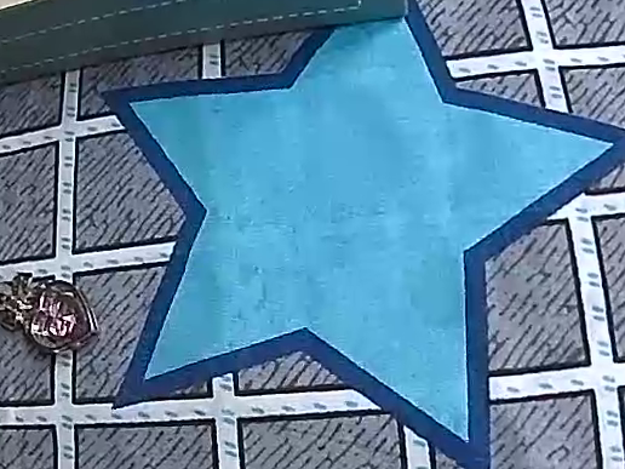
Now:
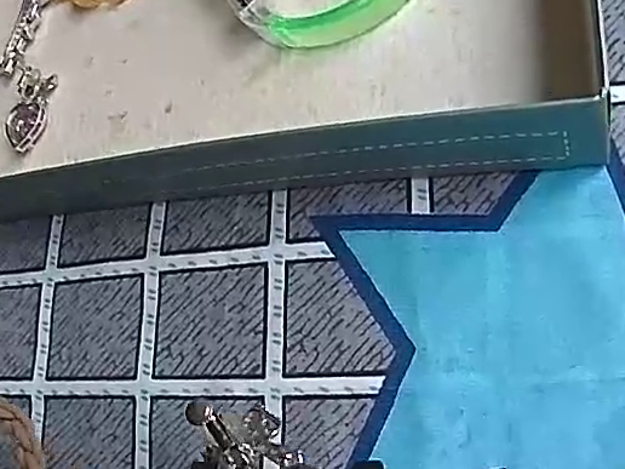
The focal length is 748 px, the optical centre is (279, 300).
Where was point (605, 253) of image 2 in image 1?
[405, 100]
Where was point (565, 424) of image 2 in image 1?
[369, 276]
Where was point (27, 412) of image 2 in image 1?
out of view
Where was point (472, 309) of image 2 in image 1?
[265, 165]
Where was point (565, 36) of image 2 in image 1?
out of view
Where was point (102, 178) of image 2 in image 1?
out of view
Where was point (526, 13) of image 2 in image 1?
out of view
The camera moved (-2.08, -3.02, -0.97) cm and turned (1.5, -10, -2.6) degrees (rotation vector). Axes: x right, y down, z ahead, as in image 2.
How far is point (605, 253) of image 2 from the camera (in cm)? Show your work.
Match in image 1: (405, 100)
Lens distortion: too large to triangulate
Depth ≈ 18.1 cm
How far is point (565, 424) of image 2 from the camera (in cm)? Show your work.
Match in image 1: (369, 276)
Lens distortion: too large to triangulate
Depth ≈ 17.4 cm
